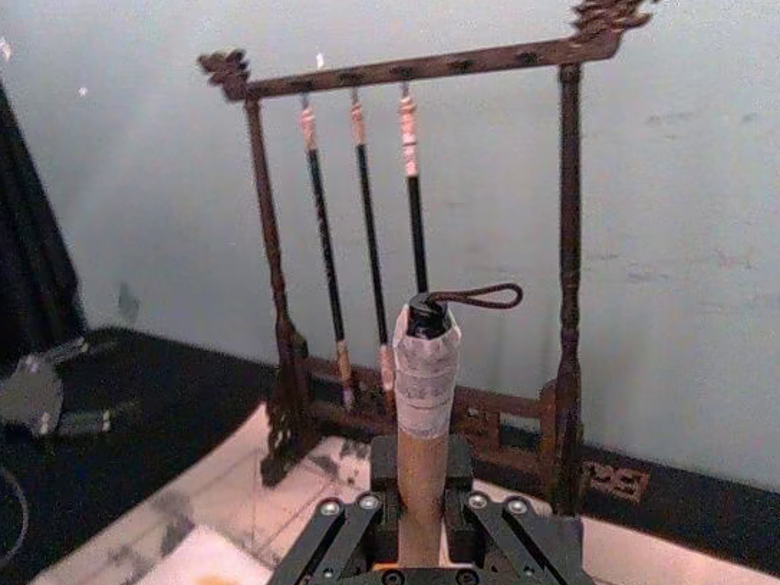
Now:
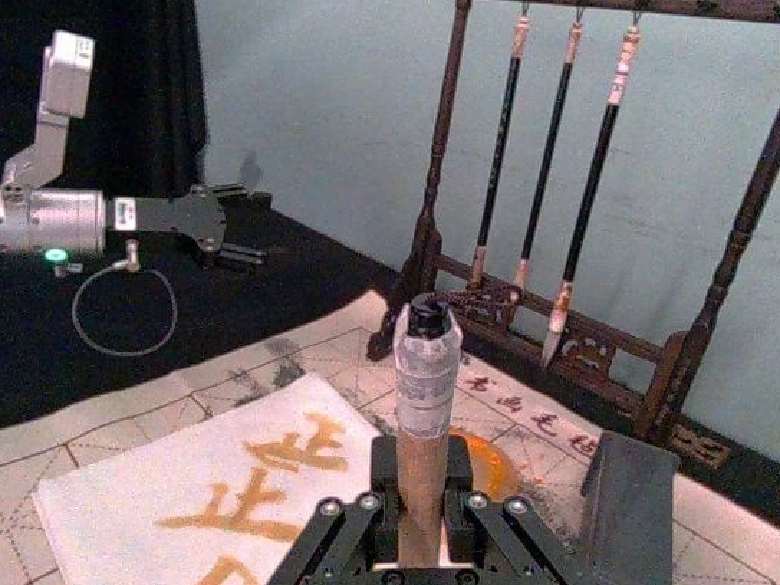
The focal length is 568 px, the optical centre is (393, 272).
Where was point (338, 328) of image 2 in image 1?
[231, 459]
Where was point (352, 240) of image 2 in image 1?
[243, 350]
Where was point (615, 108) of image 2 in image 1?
[415, 178]
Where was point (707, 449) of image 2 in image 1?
[626, 482]
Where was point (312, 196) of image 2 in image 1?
[192, 314]
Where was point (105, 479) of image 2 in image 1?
out of view
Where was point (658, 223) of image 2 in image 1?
[514, 266]
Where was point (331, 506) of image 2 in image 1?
on the gripper
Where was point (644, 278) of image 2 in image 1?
[519, 322]
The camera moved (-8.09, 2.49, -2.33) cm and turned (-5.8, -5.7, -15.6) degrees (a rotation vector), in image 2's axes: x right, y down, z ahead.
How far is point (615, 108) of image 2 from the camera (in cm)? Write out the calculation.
Same point in image 1: (415, 178)
Lens distortion: small
Corrected for the turn = (415, 178) rotated by (5.8, 5.7, 15.6) degrees = (506, 135)
Disparity in x = 506 - 615 = -109 px
Pixels from centre = 506 - 393 = 113 px
Depth = (focal length × move right - pixels from centre × move ahead) / disparity = (568 × (-8.09) - 113 × (-2.33)) / (-109) = (-4595.12 - (-263.29)) / (-109) = -4331.83 / (-109) = 39.7 cm
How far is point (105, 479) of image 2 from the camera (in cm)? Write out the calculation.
Same point in image 1: out of view, so can't triangulate
Depth ≈ 38.9 cm
